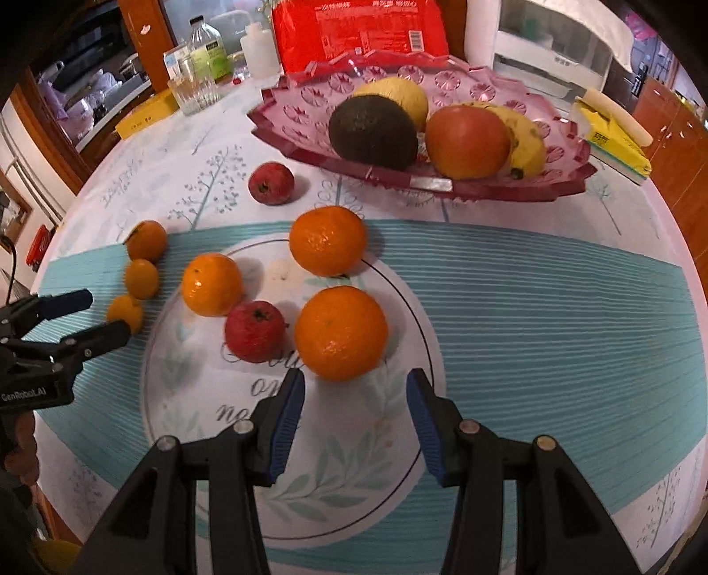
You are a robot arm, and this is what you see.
[request] If you measured from the camera, would the white round mat at [354, 465] or the red apple at [467, 143] be closer?
[reply] the white round mat
[request] depth of the avocado at [373, 132]
[m]
[reply] roughly 0.137 metres
[request] How far from the camera would you say the spot at pixel [455, 402] is? [m]
[reply] roughly 0.133 metres
[request] What's the camera depth reading for the red fruit at [255, 331]? [m]
[reply] roughly 0.128 metres
[request] In the actual world, the white round mat at [354, 465] is how far from the red fruit at [255, 331]? [m]
[reply] roughly 0.087 metres
[request] Which of these two is further from the camera: the spot at pixel [325, 435], the spot at pixel [199, 137]?
[reply] the spot at pixel [199, 137]
[request] Quick one: the spot at pixel [378, 349] or the spot at pixel [384, 235], which is farther out from the camera?
[reply] the spot at pixel [384, 235]
